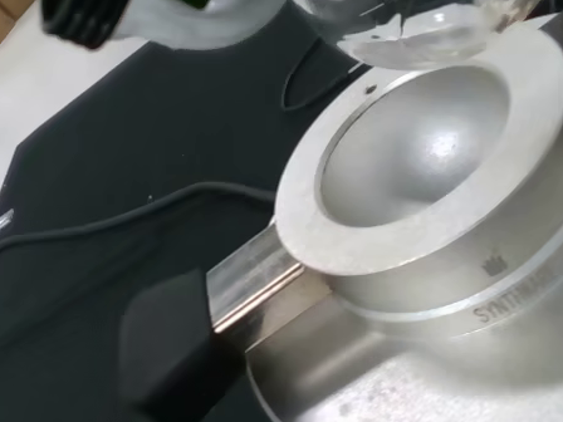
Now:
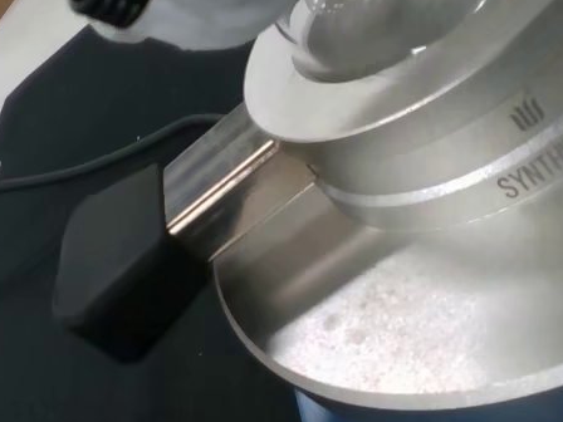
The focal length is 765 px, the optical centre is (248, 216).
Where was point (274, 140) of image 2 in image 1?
[300, 263]
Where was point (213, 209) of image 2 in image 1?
[250, 314]
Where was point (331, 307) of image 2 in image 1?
[345, 397]
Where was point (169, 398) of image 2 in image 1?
out of view
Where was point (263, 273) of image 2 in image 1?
[288, 362]
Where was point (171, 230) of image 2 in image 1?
[216, 329]
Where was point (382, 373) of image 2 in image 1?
out of view
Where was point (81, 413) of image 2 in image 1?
out of view
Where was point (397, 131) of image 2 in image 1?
[399, 273]
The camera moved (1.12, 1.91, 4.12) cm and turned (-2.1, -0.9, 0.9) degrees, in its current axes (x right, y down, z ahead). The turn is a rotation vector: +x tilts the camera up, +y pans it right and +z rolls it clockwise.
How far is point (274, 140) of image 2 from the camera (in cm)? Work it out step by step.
Same point in image 1: (300, 263)
Lens distortion: small
Corrected for the turn = (300, 263) rotated by (2.1, 0.9, -0.9) degrees = (313, 234)
Shift in y = 234 - 140 = 94 px
Pixels from centre = 234 - 216 = 18 px
Depth = (focal length · move down - pixels from centre · move ahead) / shift = (765 · 1.91 - 18 · 4.12) / 94 = (1461.15 - 74.16) / 94 = 1386.99 / 94 = 14.8 cm
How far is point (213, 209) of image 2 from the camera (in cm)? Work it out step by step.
Same point in image 1: (250, 314)
Lens distortion: small
Corrected for the turn = (250, 314) rotated by (2.1, 0.9, -0.9) degrees = (263, 285)
Shift in y = 285 - 209 = 76 px
Pixels from centre = 285 - 216 = 69 px
Depth = (focal length · move down - pixels from centre · move ahead) / shift = (765 · 1.91 - 69 · 4.12) / 76 = (1461.15 - 284.28) / 76 = 1176.87 / 76 = 15.5 cm
